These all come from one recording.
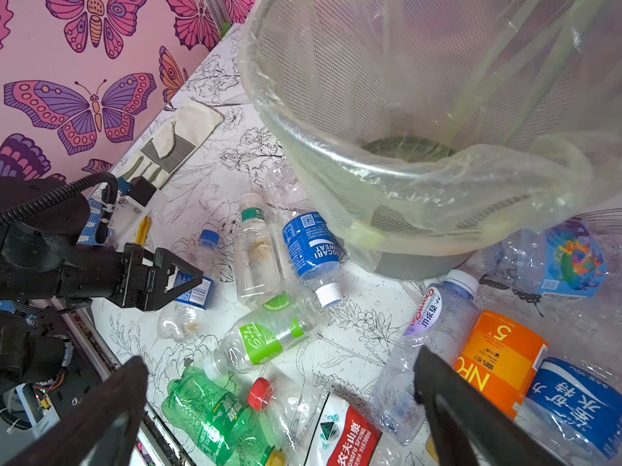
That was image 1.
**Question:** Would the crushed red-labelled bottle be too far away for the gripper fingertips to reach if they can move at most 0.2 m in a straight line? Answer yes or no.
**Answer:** Yes.

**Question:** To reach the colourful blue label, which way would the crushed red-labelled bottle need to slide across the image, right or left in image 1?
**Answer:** Right.

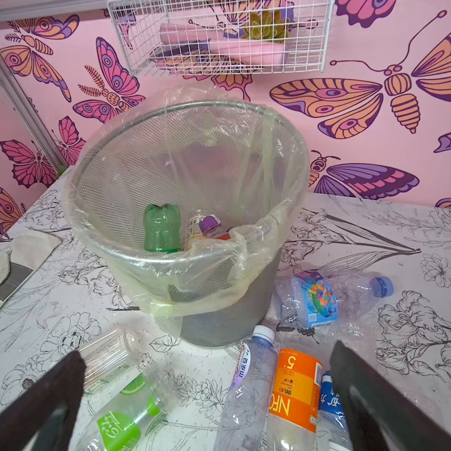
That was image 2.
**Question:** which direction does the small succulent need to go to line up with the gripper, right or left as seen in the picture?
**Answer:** Left.

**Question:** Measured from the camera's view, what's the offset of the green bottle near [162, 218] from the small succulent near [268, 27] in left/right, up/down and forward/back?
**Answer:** Left: 0.145 m / down: 0.219 m / forward: 0.082 m.

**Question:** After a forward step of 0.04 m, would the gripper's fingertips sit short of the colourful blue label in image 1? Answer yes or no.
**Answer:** Yes.

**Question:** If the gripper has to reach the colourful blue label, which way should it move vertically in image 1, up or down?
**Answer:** Down.

